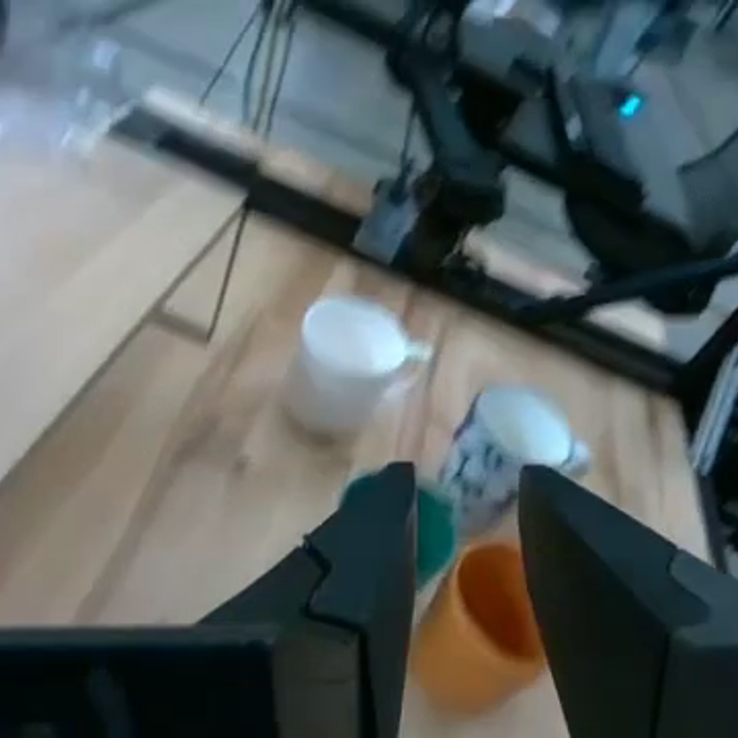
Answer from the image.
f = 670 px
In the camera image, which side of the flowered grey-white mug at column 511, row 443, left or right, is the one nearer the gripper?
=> left
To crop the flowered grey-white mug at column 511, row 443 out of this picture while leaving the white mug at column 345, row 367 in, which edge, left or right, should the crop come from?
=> right
